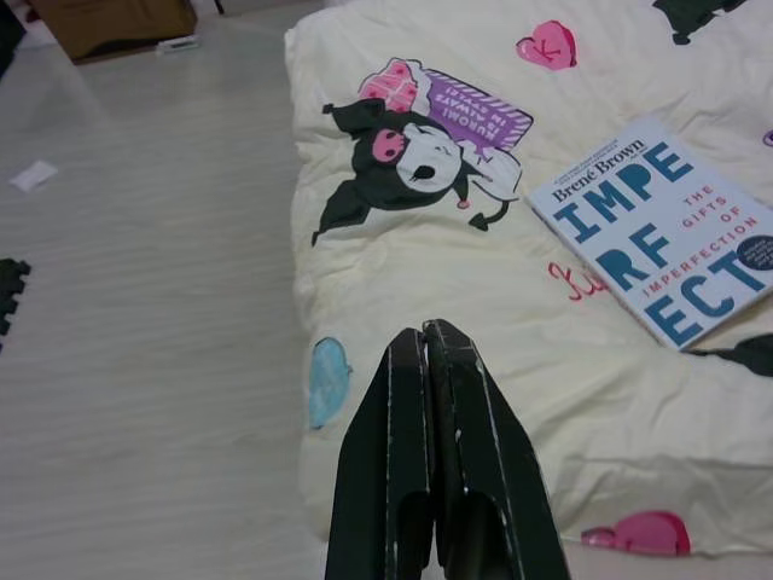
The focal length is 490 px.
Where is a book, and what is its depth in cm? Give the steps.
Location: (662, 231)
Endpoints: (595, 151), (747, 306)
Size in pixels = sqrt((747 - 595)^2 + (306 - 151)^2) = 217 px
Real size ≈ 19.6 cm
Depth = focal length * real size / size in pixels = 490 * 19.6 / 217 = 44.3 cm
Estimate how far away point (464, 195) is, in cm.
47.3
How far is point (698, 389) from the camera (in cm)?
35.1
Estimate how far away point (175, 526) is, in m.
0.806
